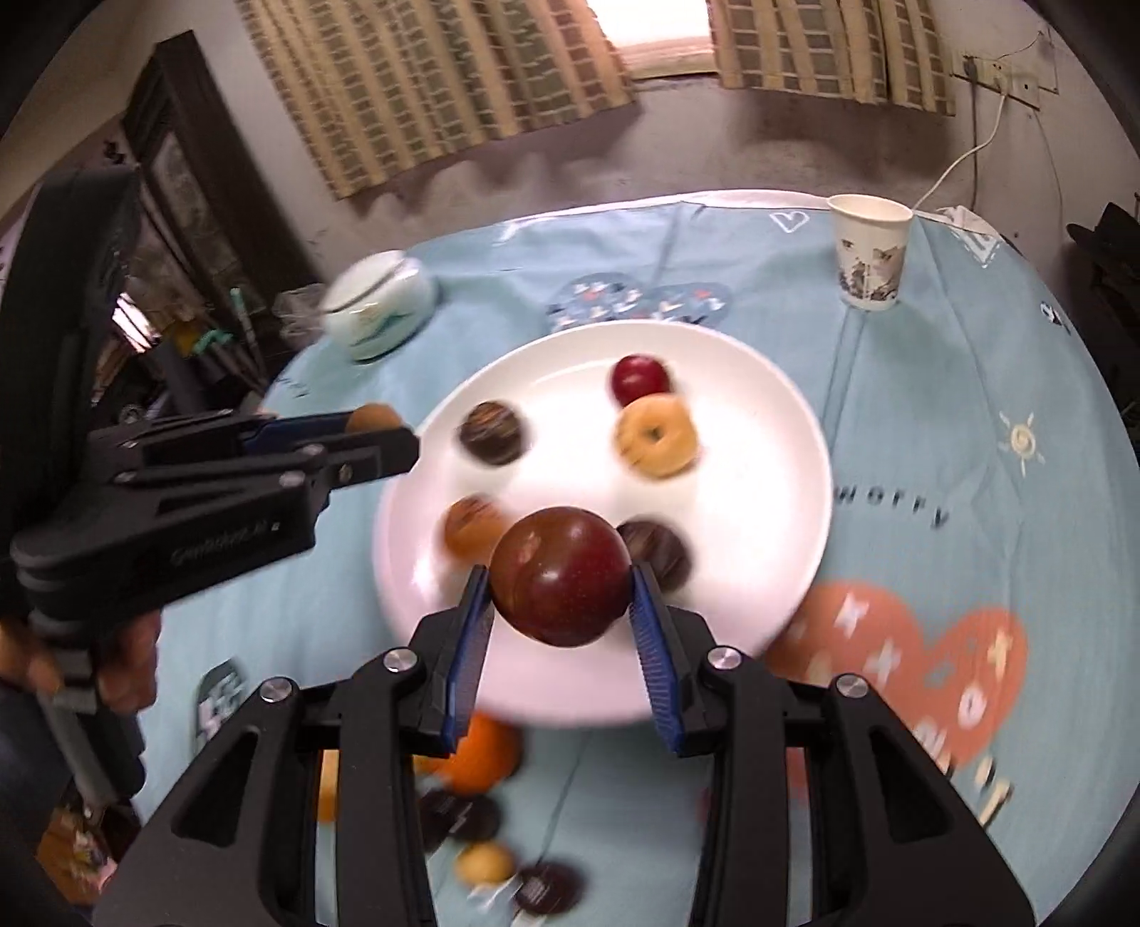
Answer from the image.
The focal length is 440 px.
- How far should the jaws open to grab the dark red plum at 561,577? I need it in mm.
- Roughly 36 mm.
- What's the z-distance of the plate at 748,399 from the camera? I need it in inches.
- Roughly 9.5 in.
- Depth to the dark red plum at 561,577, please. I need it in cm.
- Roughly 10.0 cm.
